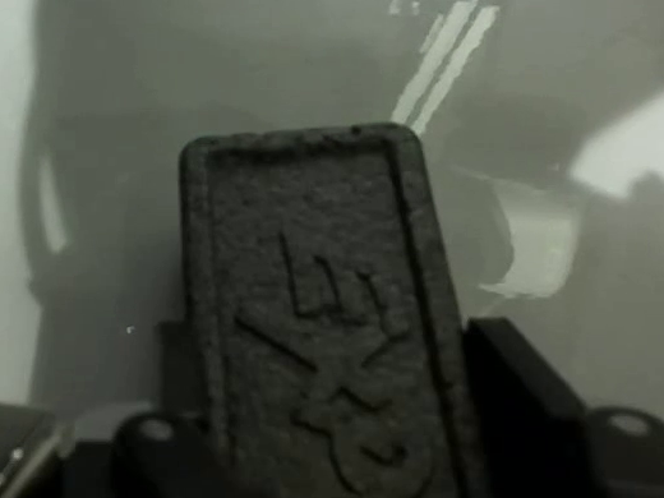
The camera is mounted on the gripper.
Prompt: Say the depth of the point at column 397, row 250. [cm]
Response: 17.6 centimetres

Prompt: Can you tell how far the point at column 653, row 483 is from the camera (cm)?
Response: 11.5 centimetres

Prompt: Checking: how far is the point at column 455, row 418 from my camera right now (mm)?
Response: 156 millimetres

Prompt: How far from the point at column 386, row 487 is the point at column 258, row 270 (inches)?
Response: 1.8 inches

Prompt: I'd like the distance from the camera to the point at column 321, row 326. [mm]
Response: 165 millimetres

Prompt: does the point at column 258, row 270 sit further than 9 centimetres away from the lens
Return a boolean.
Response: True

